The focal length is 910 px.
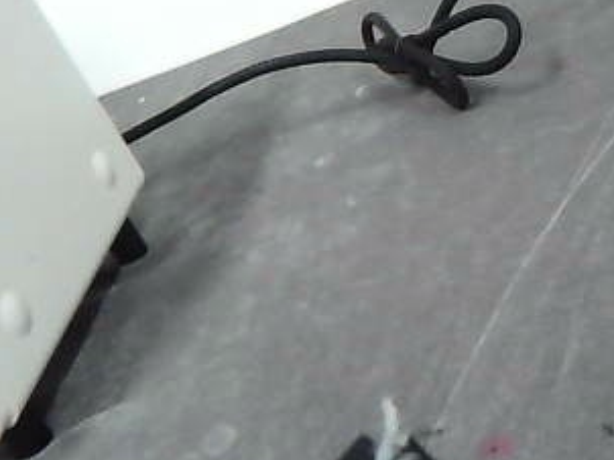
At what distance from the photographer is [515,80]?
49.7 centimetres

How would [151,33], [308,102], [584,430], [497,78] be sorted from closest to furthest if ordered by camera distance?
[584,430] → [497,78] → [308,102] → [151,33]

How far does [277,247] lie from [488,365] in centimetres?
16.5

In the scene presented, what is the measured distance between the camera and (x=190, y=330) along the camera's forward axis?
42.5 cm

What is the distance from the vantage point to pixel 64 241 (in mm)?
431

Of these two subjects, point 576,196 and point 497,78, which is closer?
point 576,196

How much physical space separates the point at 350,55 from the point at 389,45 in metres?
0.023

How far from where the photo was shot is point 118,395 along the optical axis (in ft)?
1.331

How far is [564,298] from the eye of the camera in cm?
32.7

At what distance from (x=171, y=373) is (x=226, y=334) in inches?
1.13

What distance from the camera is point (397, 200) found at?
443 millimetres

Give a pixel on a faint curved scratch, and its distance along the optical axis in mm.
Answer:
(596, 157), 396 mm

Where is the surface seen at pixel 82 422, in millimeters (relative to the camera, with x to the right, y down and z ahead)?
(-96, 83, 399)

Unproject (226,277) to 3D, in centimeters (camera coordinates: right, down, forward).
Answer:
(-3.9, 2.3, 45.2)

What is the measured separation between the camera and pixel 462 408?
0.304 m

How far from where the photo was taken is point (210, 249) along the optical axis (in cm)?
48.5

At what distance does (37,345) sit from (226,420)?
0.091m

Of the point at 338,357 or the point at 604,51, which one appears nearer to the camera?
the point at 338,357
